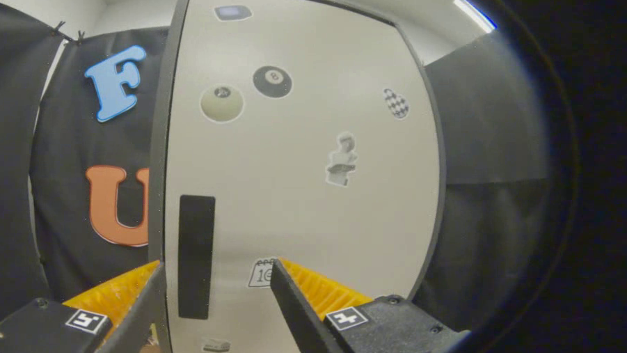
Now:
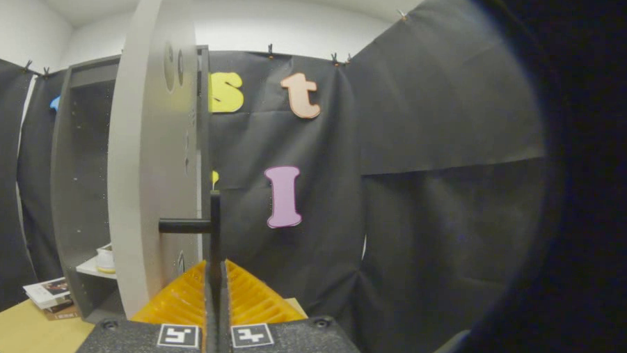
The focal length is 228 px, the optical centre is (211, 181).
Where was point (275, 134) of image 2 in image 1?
hidden
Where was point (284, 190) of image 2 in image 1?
hidden
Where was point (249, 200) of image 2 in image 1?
hidden
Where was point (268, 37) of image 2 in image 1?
hidden
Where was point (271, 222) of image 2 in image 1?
hidden
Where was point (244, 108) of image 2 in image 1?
hidden
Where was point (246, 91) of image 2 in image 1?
hidden
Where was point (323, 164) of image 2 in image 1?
hidden
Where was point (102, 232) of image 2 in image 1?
[163, 242]
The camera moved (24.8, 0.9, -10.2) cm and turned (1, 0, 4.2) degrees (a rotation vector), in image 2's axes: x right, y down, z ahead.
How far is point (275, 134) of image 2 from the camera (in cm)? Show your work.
In image 1: hidden, so can't triangulate
Depth ≈ 103.2 cm
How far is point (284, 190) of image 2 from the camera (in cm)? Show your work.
In image 1: hidden, so can't triangulate
Depth ≈ 101.8 cm
